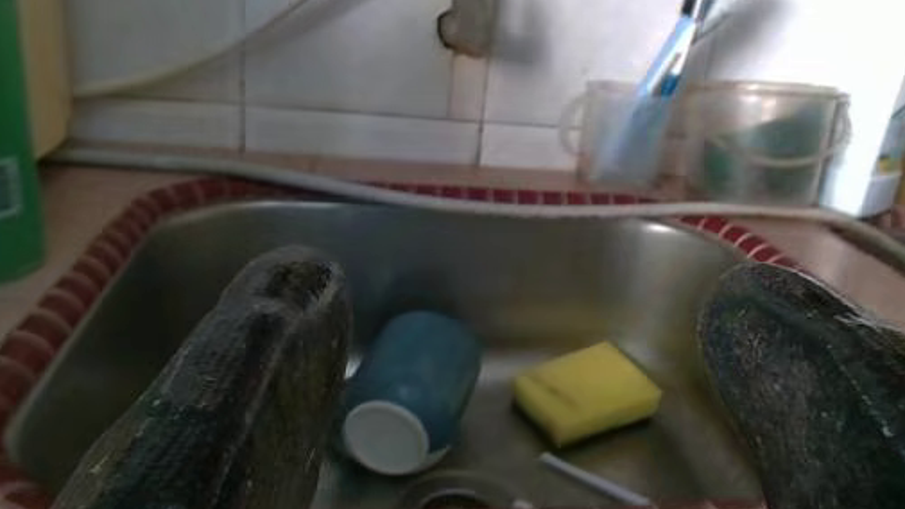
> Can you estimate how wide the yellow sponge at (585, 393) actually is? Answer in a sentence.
I'd say 9.8 centimetres.
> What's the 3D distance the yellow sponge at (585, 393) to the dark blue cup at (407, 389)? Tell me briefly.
roughly 14.7 centimetres
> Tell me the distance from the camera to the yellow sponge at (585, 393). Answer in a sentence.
It's 52.0 centimetres away.
